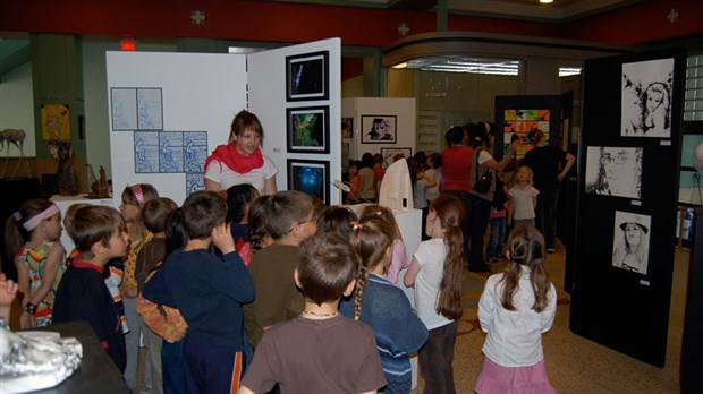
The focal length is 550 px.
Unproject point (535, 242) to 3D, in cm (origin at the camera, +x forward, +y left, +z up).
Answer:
(257, -86, -22)

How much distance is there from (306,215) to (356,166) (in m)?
5.14

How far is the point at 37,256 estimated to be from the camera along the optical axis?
115 inches

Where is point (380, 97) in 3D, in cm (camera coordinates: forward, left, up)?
(892, -47, 161)

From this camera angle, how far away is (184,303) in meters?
2.20

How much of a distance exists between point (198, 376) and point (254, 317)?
1.07 ft

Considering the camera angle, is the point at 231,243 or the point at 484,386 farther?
the point at 484,386

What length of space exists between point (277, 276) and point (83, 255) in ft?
2.93

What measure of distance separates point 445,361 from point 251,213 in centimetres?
126

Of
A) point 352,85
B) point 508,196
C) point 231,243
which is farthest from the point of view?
point 352,85

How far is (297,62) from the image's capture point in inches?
159

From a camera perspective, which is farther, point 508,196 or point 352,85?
point 352,85

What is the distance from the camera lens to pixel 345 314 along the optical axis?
201 centimetres

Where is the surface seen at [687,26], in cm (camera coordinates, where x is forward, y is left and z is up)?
(782, -479, 243)

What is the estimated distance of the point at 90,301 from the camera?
2316 millimetres

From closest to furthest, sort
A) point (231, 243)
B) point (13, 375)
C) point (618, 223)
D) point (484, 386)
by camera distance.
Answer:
point (13, 375), point (231, 243), point (484, 386), point (618, 223)

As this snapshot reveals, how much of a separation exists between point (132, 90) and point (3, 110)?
8.50 metres

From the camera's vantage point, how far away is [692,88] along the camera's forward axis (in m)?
7.83

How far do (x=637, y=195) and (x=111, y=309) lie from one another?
3.33 meters

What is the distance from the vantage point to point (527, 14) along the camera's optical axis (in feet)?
32.4

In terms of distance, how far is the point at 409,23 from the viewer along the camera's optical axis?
917 cm

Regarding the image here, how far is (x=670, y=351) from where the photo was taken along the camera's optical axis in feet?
13.2
